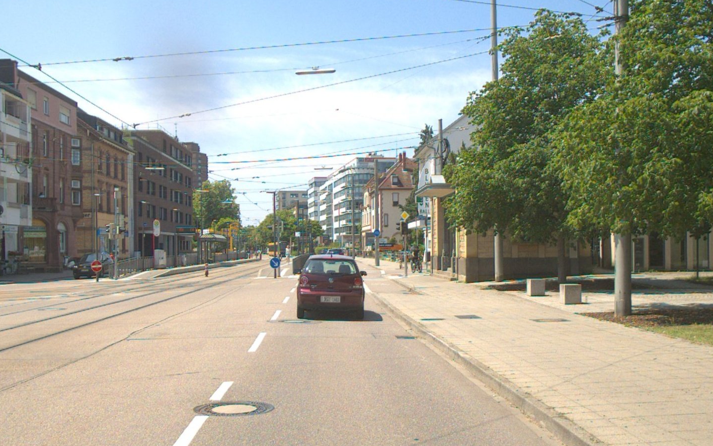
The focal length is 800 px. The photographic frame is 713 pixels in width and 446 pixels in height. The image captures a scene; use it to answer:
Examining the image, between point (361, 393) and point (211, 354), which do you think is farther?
point (211, 354)

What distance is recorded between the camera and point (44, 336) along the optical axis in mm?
15483

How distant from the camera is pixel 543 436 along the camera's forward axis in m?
6.92

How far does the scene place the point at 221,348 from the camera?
13.0 metres

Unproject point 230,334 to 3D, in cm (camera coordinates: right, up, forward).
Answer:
(-240, -203, 1515)

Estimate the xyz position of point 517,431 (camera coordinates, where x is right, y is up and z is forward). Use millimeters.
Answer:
(1413, -1749, 7055)

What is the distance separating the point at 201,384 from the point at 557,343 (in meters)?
5.78

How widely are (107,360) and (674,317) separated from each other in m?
11.5

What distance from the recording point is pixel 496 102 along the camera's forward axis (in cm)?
2968

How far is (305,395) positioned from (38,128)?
6046 centimetres

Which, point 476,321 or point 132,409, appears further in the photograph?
point 476,321

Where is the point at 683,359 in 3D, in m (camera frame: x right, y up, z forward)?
(4.15, -1.65, 10.28)

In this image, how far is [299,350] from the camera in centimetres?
1275

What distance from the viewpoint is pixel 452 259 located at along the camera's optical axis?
39.5 metres

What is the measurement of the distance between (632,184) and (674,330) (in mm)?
3159

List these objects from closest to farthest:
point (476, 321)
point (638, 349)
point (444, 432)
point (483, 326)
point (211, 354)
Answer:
1. point (444, 432)
2. point (638, 349)
3. point (211, 354)
4. point (483, 326)
5. point (476, 321)

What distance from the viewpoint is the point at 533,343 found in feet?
41.3

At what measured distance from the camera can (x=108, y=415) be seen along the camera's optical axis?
746cm

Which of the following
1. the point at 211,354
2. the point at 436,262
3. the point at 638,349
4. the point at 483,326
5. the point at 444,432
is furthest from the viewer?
the point at 436,262

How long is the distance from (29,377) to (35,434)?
380cm

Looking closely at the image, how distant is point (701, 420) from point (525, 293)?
19.2m

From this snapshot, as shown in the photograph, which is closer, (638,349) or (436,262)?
(638,349)

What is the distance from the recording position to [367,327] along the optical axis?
1687 cm
